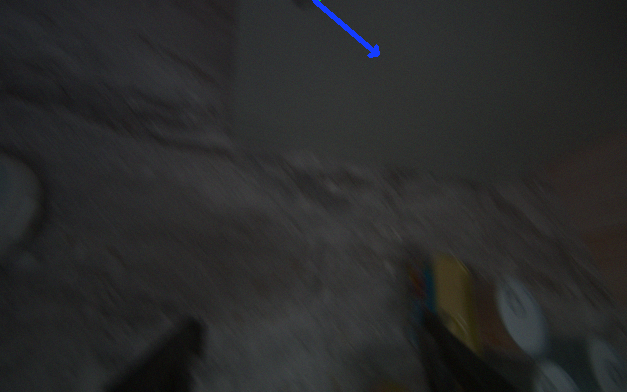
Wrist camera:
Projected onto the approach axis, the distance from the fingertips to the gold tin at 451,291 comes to 12 cm.
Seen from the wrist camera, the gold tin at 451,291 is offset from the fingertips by 16 cm to the right.
